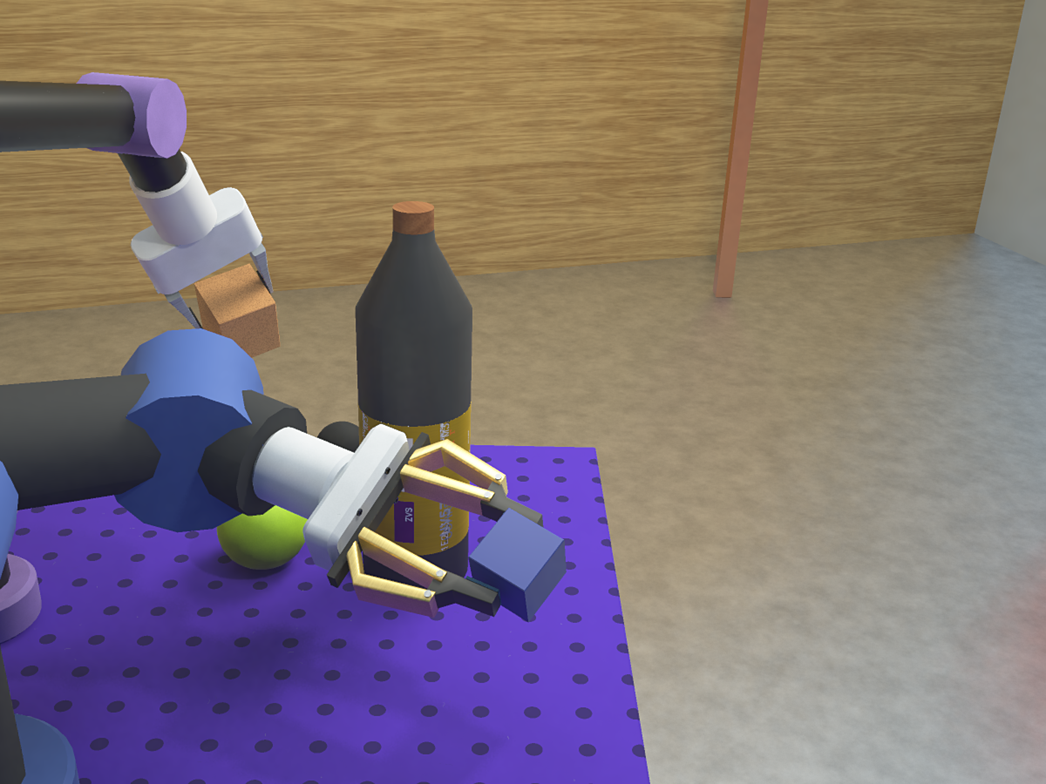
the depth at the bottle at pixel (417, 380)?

827 millimeters

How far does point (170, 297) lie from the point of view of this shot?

1120 millimeters

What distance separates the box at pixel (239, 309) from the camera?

1176 millimeters

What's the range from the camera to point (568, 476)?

1094 millimeters

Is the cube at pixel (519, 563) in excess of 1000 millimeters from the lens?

no

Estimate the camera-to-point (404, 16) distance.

3359 millimeters

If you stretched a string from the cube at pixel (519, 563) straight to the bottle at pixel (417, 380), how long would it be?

205 millimeters

